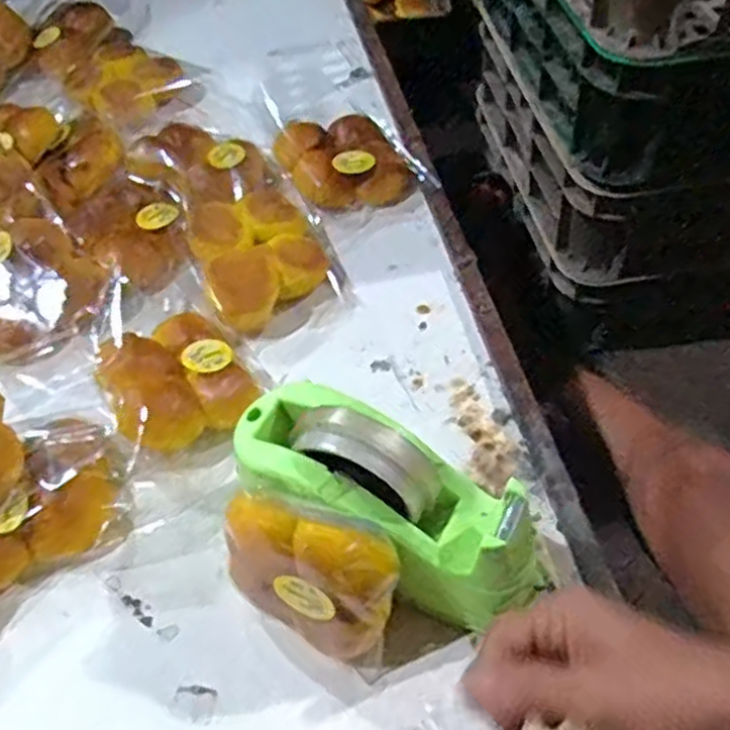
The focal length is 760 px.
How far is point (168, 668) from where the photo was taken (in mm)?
493

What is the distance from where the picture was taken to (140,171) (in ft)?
2.405

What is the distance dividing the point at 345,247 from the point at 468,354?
0.174m

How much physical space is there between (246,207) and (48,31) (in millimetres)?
438

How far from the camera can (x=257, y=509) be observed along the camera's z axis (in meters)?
0.434

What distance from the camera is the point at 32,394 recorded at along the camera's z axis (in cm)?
62.6

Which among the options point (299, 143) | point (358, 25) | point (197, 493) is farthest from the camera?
point (358, 25)

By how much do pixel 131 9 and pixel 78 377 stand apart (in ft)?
2.094

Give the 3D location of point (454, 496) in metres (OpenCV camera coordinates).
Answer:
(0.055, 0.081, 0.467)

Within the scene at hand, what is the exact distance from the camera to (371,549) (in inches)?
16.82

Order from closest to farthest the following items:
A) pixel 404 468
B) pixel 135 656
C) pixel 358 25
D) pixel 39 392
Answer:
pixel 404 468, pixel 135 656, pixel 39 392, pixel 358 25

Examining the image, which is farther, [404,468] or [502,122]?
[502,122]

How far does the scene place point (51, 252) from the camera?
25.99 inches

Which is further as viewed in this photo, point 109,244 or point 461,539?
point 109,244

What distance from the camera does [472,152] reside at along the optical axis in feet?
4.568

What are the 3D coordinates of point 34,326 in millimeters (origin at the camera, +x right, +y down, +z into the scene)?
(-274, -32, 643)

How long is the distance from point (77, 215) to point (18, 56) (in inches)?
13.18

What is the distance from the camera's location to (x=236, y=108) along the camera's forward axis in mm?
857

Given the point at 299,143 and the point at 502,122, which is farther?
the point at 502,122

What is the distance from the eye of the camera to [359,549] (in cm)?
42.5

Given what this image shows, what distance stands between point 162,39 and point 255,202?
43.1 cm

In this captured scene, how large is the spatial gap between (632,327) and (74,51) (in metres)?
0.770

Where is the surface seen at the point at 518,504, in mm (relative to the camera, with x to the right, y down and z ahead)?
(86, 78, 424)
